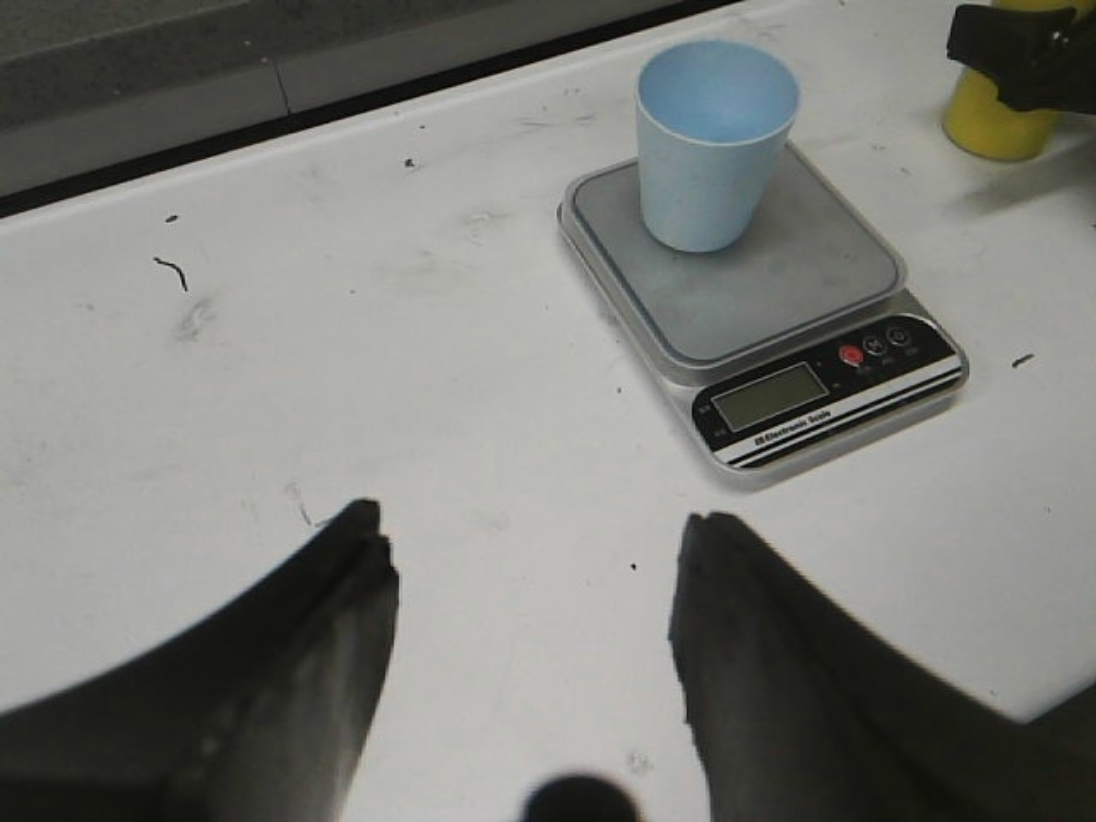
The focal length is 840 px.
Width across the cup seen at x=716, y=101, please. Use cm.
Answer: 6.6cm
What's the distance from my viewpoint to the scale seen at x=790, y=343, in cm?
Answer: 41.9cm
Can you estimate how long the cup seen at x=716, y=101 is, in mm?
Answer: 100mm
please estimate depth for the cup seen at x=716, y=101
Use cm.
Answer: 42.3cm
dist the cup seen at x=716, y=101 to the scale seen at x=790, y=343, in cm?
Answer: 12.6cm
